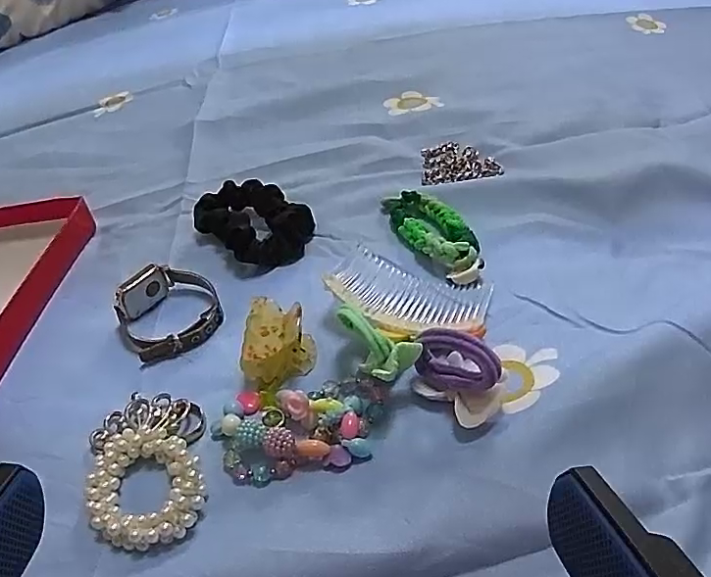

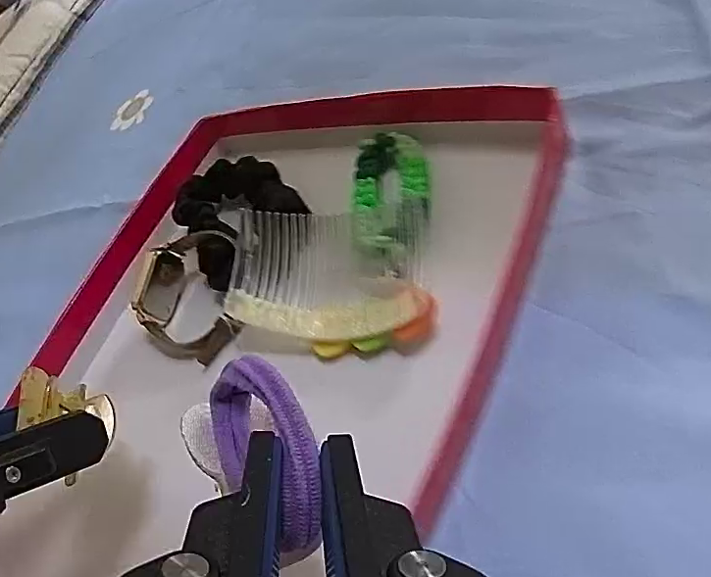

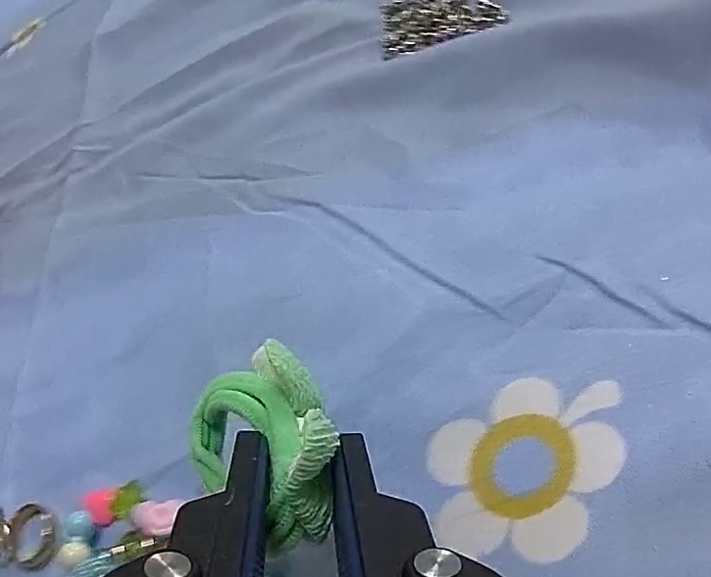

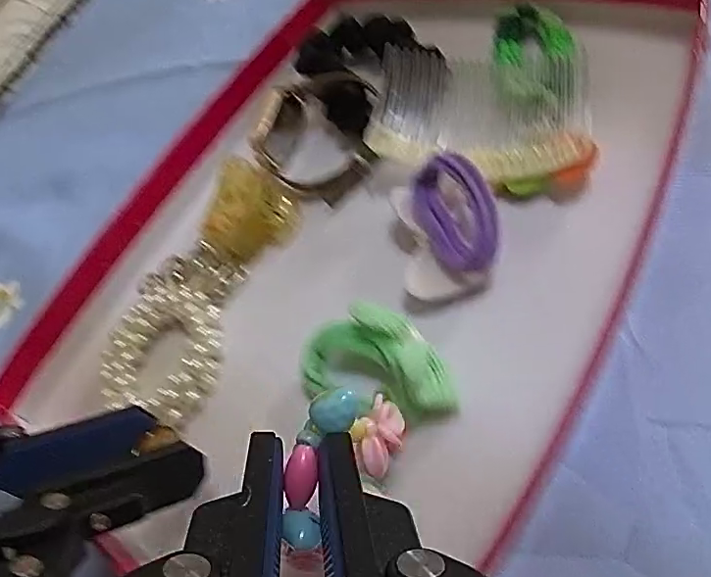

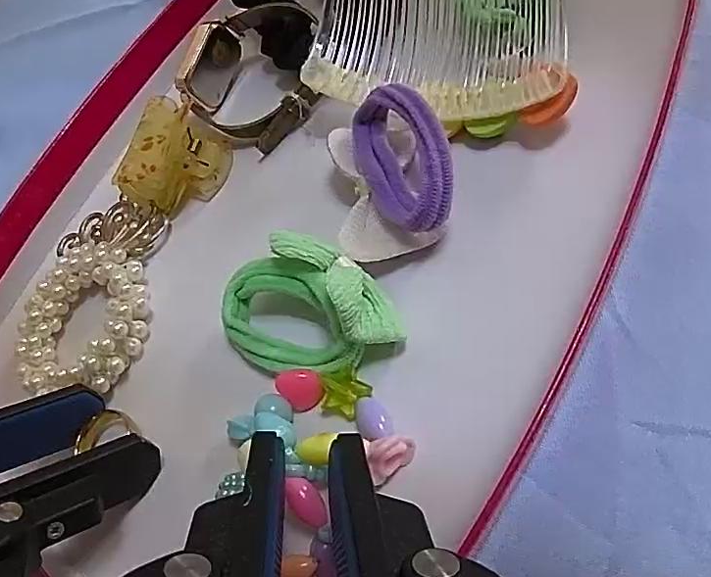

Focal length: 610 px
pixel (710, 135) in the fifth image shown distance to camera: 14.4 cm
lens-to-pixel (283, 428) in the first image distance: 25.9 cm
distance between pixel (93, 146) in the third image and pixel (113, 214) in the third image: 6.5 cm
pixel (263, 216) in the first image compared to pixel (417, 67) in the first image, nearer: Pixel (263, 216) in the first image
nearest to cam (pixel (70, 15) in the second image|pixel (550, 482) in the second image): Pixel (550, 482) in the second image
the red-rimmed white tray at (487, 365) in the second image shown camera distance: 18.4 cm
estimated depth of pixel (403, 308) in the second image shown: 21.0 cm
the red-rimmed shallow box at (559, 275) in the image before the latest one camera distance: 18.4 cm
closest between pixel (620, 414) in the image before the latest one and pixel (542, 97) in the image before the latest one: Pixel (620, 414) in the image before the latest one
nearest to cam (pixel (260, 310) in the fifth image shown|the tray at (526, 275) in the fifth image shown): The tray at (526, 275) in the fifth image shown
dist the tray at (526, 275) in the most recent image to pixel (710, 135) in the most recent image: 6.9 cm
